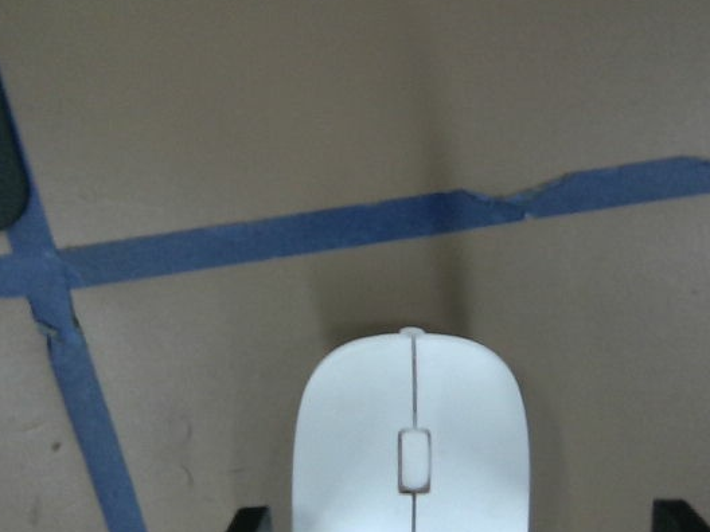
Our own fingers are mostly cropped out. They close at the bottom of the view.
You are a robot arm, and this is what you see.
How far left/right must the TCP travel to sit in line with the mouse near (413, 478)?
left: 1.1 centimeters
